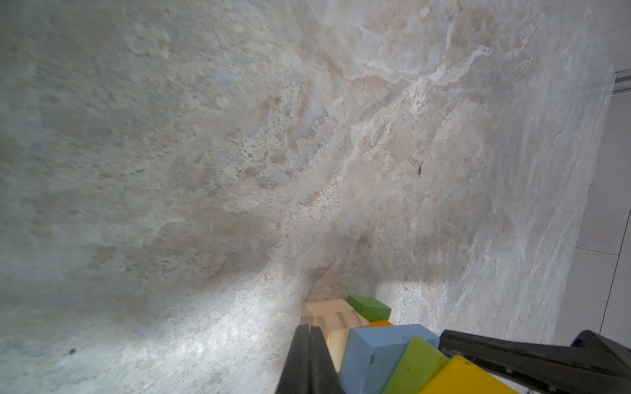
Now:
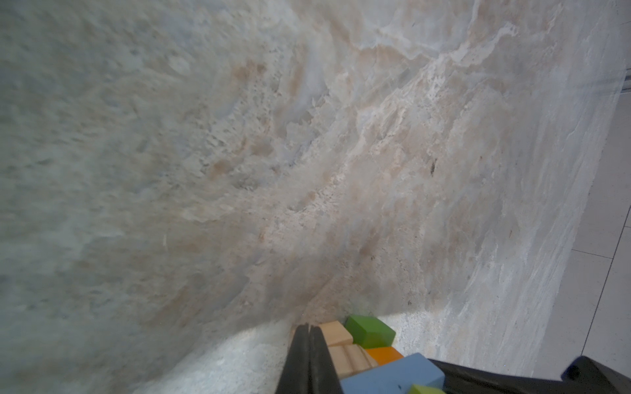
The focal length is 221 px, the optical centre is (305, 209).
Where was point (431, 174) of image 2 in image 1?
[418, 175]
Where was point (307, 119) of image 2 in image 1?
[312, 134]
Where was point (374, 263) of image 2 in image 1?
[371, 251]
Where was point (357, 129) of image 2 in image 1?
[351, 140]
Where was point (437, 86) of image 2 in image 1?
[418, 102]
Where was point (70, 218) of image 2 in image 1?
[153, 208]
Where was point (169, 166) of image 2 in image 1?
[215, 172]
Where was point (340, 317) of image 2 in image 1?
[343, 296]
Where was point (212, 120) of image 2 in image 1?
[244, 139]
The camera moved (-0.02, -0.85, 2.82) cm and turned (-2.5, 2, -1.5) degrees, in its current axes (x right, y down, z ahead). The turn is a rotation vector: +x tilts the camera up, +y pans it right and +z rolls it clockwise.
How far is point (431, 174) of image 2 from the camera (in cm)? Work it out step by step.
Same point in image 1: (418, 175)
Lens distortion: small
Without the rotation = (418, 175) rotated by (2.5, -2, 1.5) degrees = (410, 169)
Shift in x = 410 - 431 = -21 px
Pixels from centre = 410 - 305 = 105 px
Depth = (focal length * move right - pixels from centre * move ahead) / shift = (221 * (-0.02) - 105 * 2.82) / (-21) = (-4.42 - 296.1) / (-21) = -300.52 / (-21) = 14.3 cm
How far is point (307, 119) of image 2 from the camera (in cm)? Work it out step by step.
Same point in image 1: (312, 134)
Lens distortion: small
Without the rotation = (312, 134) rotated by (2.5, -2, 1.5) degrees = (306, 123)
Shift in y = 123 - 119 = 4 px, too small to triangulate
Estimated depth ~ 9.6 cm
